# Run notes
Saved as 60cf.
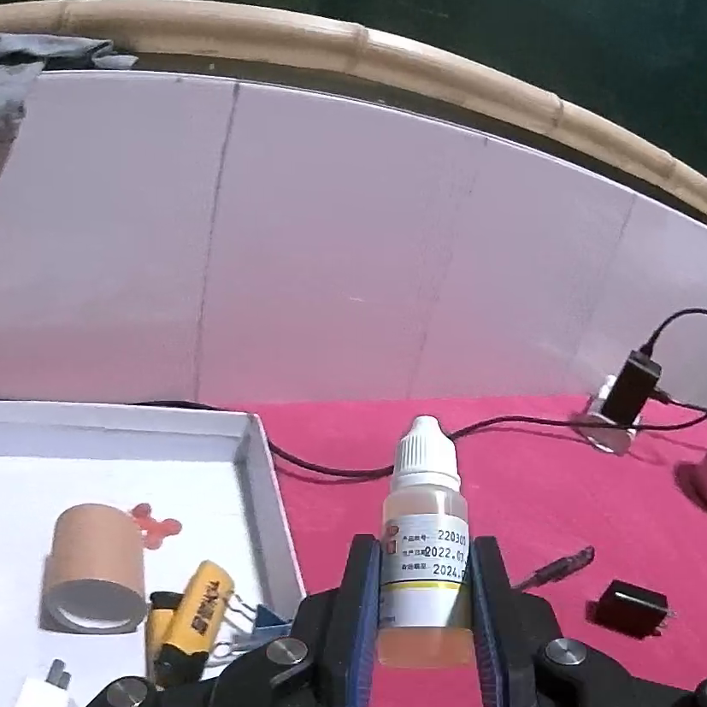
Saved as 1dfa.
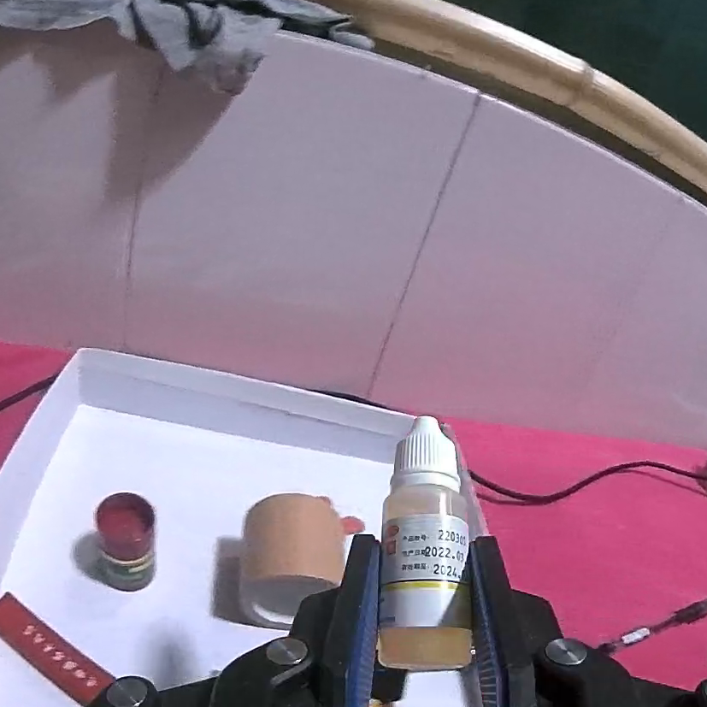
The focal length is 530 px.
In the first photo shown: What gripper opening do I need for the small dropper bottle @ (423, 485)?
2.0cm
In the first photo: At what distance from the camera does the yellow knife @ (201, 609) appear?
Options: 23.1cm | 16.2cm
23.1cm
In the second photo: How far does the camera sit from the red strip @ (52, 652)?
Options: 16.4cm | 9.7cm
16.4cm
